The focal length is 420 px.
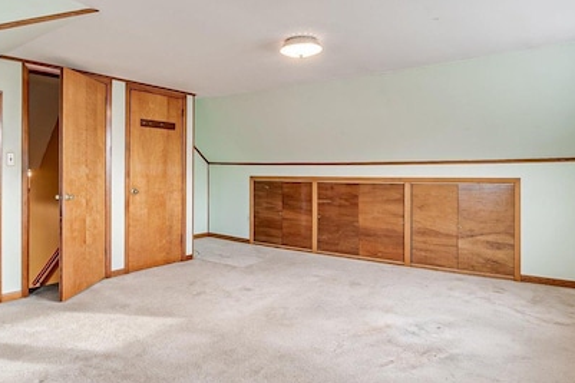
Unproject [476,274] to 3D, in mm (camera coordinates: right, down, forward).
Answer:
(1897, 829, 4481)

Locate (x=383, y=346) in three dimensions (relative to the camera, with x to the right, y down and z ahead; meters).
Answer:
(0.58, 0.94, 2.70)

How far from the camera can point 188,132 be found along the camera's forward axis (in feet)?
16.0

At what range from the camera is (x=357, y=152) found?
5015mm

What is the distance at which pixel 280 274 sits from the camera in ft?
14.5

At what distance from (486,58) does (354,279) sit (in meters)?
2.31

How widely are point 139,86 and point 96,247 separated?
5.58ft

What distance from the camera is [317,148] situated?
5217 millimetres

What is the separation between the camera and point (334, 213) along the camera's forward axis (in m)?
5.36

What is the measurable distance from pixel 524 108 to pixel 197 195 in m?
4.48

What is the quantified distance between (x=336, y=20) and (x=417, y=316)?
2190 mm

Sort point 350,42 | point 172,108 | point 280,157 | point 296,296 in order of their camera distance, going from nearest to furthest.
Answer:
point 350,42 < point 296,296 < point 172,108 < point 280,157

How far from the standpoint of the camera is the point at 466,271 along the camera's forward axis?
4.53 m

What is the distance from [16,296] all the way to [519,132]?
15.3 ft

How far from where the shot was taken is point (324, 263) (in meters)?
4.99

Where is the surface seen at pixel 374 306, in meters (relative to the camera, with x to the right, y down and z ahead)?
(0.68, 0.90, 3.47)

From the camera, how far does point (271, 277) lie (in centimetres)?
430

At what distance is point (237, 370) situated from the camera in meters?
2.32

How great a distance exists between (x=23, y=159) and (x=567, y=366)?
13.3 feet

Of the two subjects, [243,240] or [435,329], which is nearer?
[435,329]

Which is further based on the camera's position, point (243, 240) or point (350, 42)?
point (243, 240)

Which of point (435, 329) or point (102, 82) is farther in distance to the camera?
point (102, 82)

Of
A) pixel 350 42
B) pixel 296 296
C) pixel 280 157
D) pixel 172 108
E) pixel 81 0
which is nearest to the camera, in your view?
pixel 81 0
